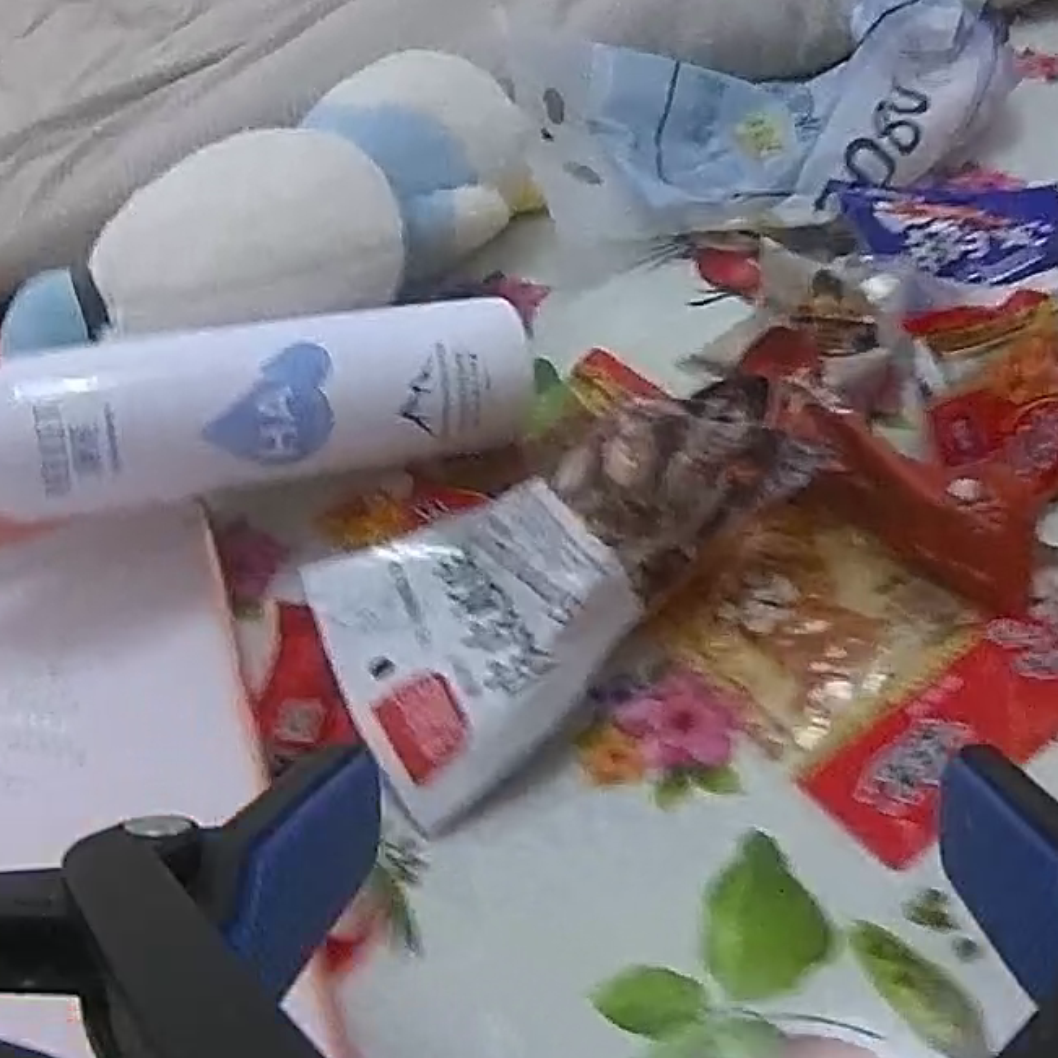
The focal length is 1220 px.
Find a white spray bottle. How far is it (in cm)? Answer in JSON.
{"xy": [244, 421], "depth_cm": 39.8}
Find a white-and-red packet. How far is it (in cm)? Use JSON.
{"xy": [488, 633], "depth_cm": 37.3}
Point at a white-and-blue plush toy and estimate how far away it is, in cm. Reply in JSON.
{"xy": [325, 194], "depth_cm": 46.0}
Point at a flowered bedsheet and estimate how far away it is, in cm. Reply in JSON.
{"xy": [764, 928], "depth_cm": 31.7}
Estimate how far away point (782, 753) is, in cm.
36.0
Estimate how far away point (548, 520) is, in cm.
37.5
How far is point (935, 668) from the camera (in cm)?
37.4
